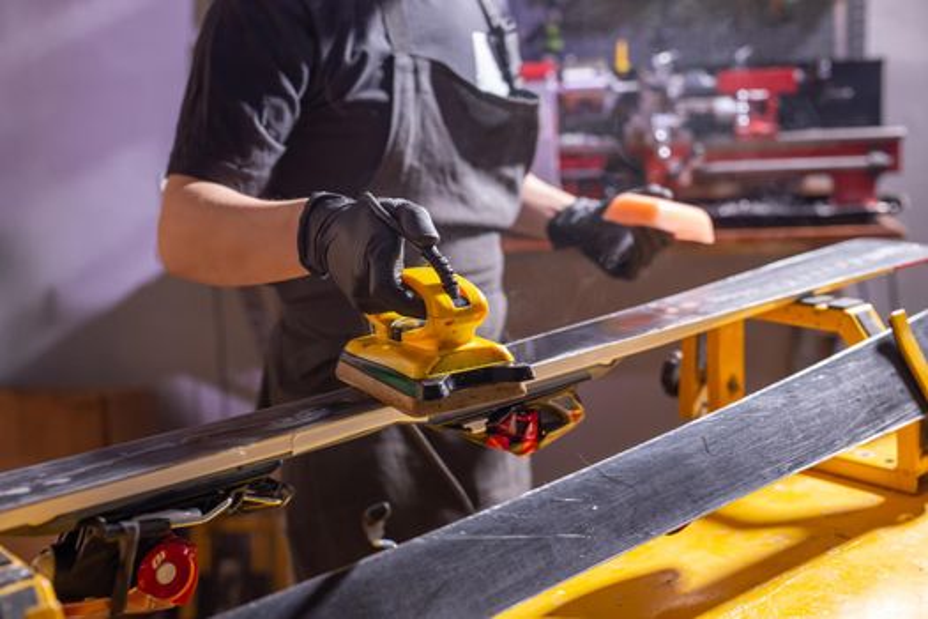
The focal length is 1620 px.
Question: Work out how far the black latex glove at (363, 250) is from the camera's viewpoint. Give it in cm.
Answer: Close to 151.1 centimeters.

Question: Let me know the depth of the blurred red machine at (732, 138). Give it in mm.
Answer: Depth: 2974 millimeters.

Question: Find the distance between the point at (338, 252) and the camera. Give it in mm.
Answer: It's roughly 1551 millimeters from the lens.

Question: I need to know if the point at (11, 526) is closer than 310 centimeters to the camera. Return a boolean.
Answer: true

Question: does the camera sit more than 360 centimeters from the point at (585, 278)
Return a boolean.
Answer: false

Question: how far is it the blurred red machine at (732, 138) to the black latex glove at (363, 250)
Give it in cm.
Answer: 159.8 centimeters or so.

